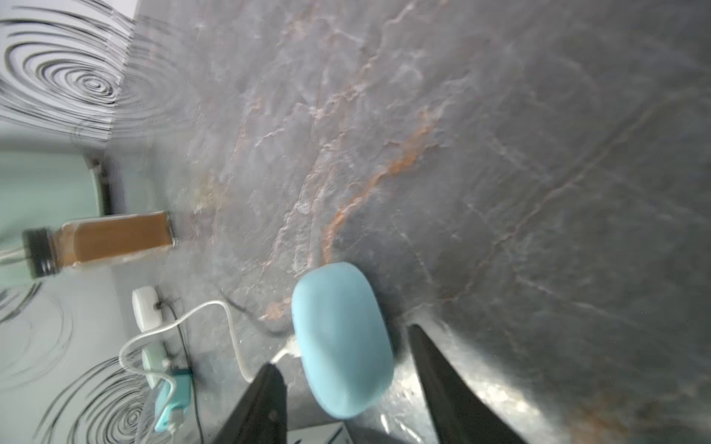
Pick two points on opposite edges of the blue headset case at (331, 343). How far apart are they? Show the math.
True size ≈ 4.3 cm
Endpoints: (297, 356), (385, 324)
Size in pixels = √((385 − 297)² + (356 − 324)²) = 94 px
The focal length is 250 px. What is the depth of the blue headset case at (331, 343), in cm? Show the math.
Depth = focal length × true size / size in pixels = 250 × 4.3 / 94 = 11.4 cm
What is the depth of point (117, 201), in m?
0.51
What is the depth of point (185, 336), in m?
0.28
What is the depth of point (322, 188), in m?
0.16
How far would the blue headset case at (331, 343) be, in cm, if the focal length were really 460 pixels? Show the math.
Depth = focal length × true size / size in pixels = 460 × 4.3 / 94 = 21.0 cm
